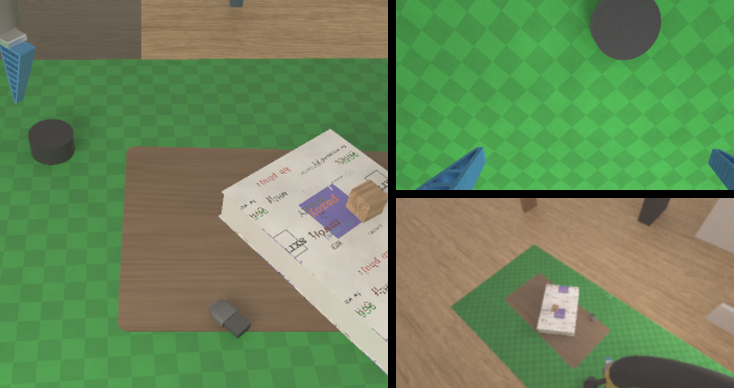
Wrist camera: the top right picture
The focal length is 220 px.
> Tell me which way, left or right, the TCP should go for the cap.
Right
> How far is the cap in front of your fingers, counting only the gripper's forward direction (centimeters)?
Approx. 7.9 centimetres
